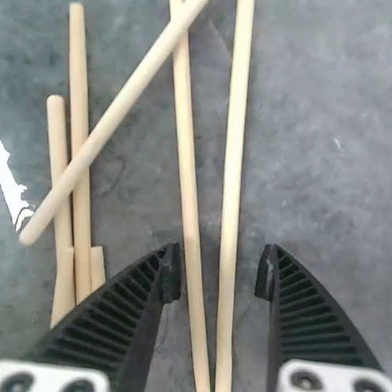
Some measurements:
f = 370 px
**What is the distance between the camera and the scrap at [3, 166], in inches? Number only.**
5.0

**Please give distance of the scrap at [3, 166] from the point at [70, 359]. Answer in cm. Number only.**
7.5

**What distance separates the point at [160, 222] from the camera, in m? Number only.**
0.127

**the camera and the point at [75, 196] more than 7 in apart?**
No

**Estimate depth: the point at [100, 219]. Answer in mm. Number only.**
127

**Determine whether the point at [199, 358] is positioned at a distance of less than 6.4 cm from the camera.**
No

